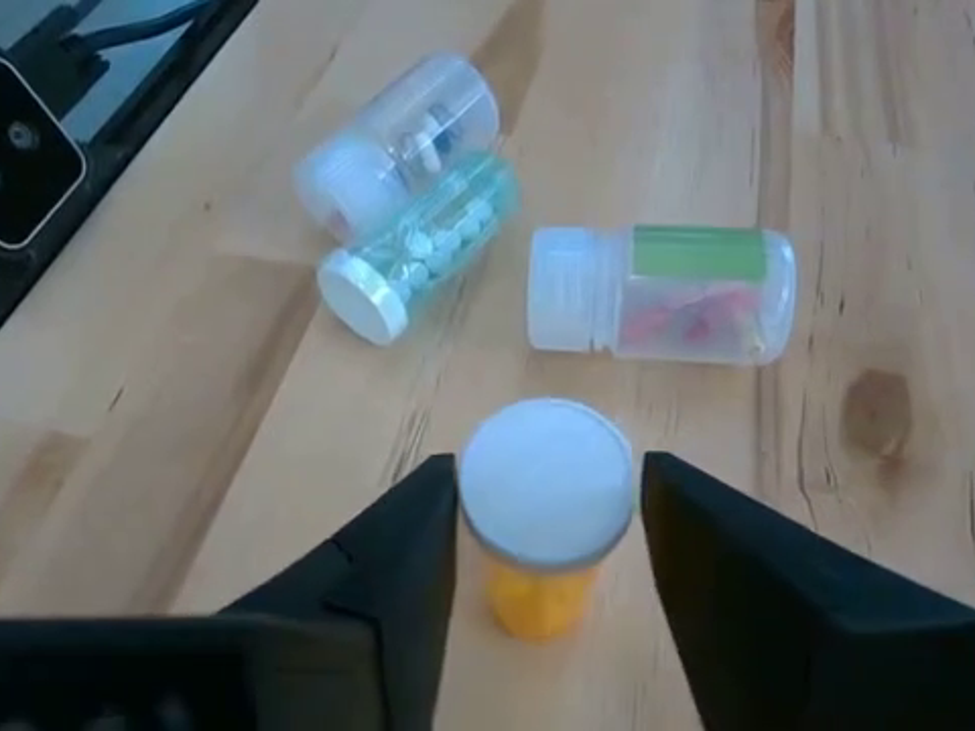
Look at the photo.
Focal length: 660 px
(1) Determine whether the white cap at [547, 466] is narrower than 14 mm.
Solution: no
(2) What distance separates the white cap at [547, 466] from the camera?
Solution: 95 mm
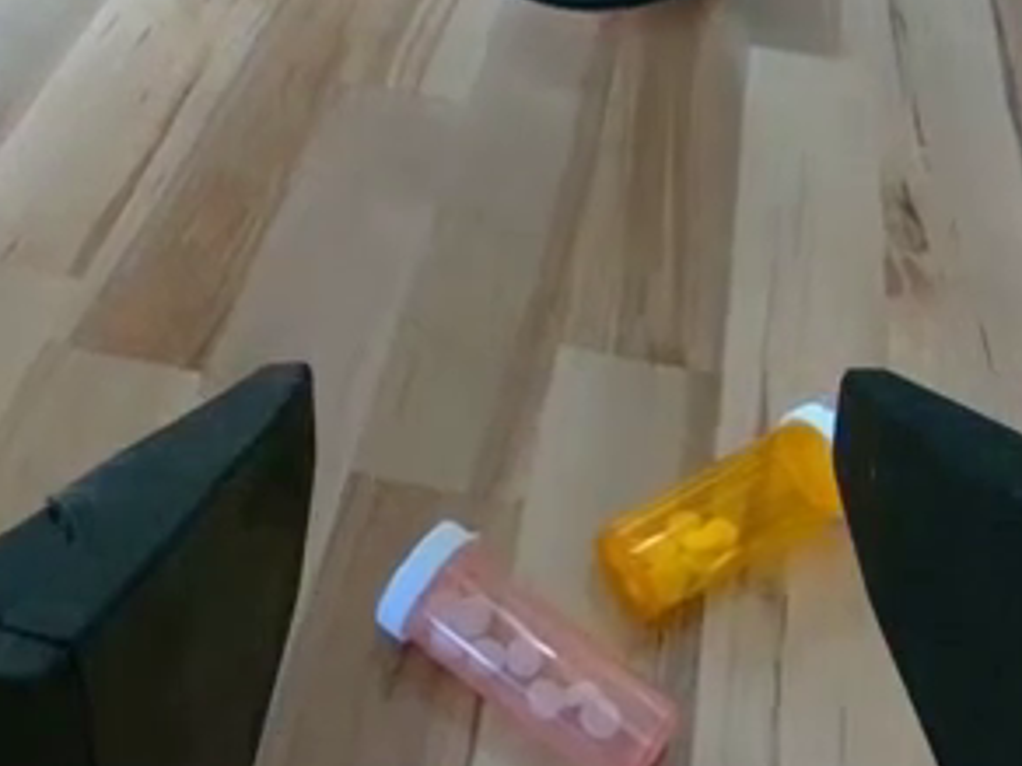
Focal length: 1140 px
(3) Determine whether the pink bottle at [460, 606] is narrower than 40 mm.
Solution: yes
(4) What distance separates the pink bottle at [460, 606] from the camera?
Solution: 239 mm
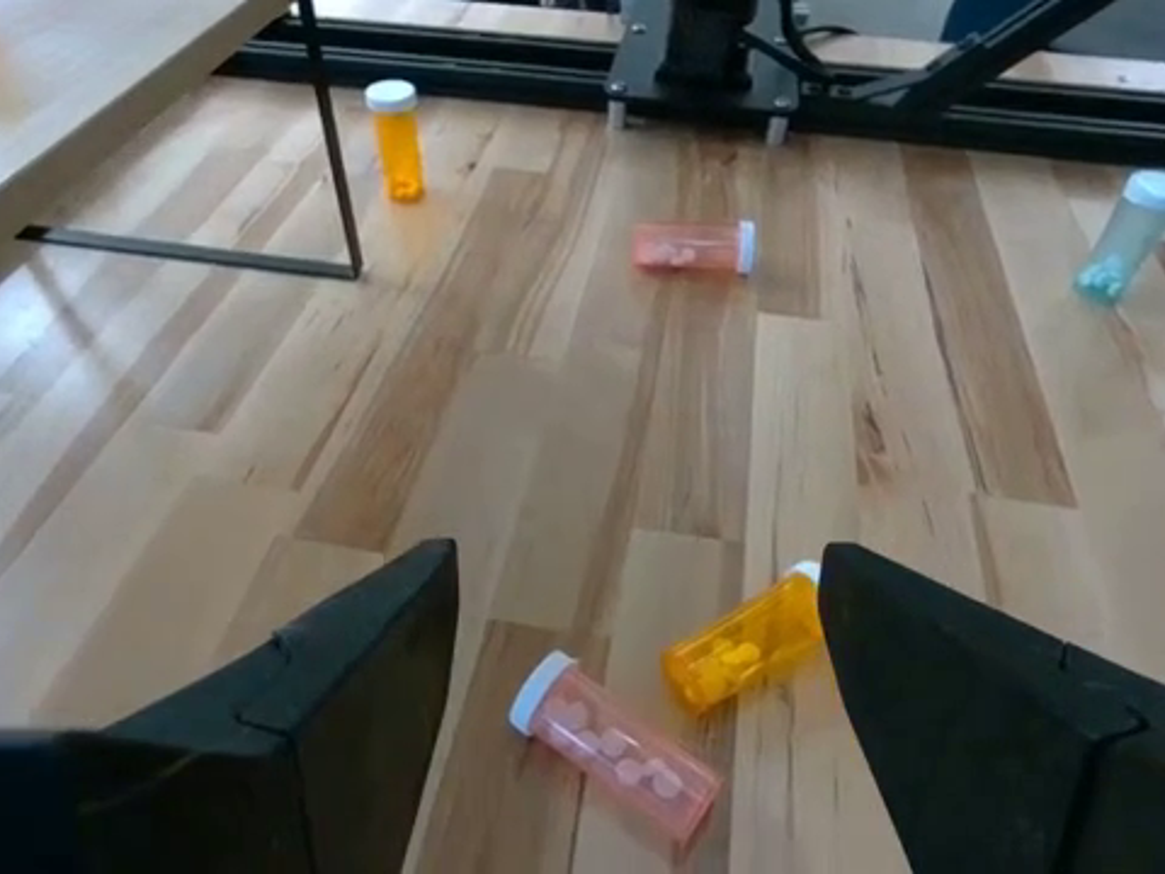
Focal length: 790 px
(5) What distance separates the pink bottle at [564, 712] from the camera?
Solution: 239 mm
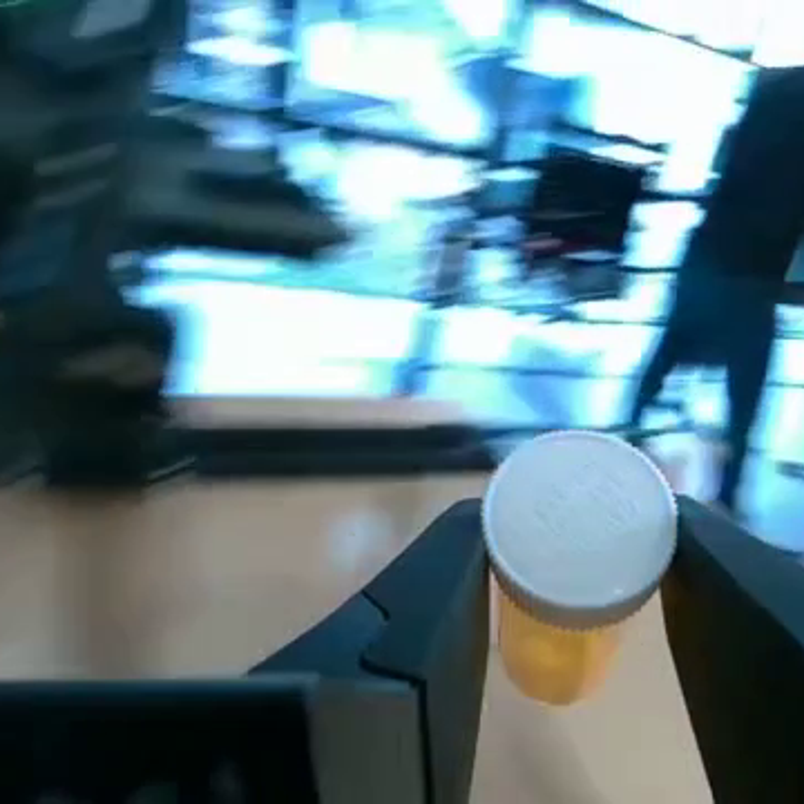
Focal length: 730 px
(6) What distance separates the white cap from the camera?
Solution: 95 mm
